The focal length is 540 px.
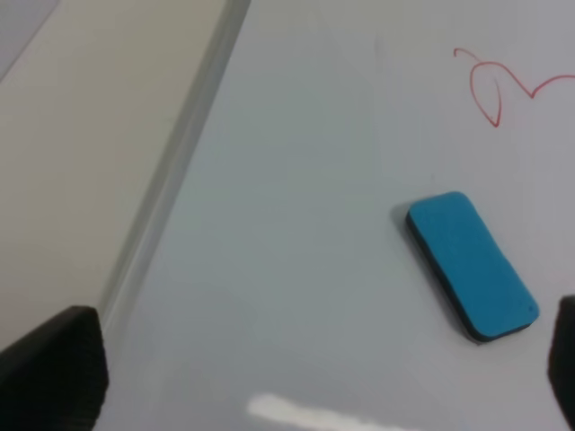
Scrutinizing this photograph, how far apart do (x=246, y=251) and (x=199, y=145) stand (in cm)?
10.3

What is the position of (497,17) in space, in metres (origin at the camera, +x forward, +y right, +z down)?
(0.529, 0.197, -0.194)

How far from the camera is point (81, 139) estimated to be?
1.375ft

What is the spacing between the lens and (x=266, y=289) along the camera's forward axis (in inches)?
14.21

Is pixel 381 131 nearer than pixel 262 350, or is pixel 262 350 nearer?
pixel 262 350

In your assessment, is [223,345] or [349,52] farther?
[349,52]

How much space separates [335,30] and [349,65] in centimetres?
4.6

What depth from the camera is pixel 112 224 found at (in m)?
0.378

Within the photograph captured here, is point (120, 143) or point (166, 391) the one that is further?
point (120, 143)

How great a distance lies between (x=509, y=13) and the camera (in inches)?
20.96

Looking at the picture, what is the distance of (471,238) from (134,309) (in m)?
0.229

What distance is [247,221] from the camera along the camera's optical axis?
39.1 centimetres

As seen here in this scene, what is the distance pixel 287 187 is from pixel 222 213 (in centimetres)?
5.4

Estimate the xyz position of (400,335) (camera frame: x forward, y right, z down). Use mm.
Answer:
(352, 69, 75)

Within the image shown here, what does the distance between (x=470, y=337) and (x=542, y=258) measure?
0.089 m

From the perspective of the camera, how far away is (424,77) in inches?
18.88

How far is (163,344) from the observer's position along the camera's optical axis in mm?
330

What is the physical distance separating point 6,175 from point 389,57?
326 millimetres

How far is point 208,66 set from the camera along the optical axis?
18.55 inches

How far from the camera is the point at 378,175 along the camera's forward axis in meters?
0.423

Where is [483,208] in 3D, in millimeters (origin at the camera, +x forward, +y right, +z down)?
(413, 144, -8)
